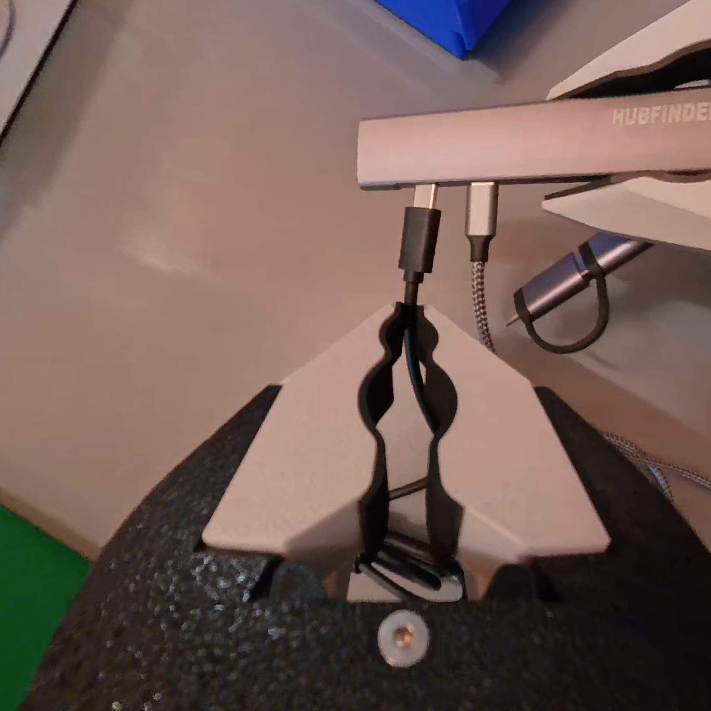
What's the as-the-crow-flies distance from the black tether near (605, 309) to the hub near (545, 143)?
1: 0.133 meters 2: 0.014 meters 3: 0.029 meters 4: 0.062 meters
4
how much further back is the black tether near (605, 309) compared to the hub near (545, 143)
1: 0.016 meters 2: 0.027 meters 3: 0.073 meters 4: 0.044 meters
2
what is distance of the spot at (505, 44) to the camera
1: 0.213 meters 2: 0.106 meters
1
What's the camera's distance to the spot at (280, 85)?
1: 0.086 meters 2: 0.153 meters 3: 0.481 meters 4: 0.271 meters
4
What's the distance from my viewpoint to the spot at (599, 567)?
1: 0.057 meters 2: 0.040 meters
1
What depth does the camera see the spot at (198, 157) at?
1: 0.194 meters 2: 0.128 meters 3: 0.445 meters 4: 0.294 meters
4
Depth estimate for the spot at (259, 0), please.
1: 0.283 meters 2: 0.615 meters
1
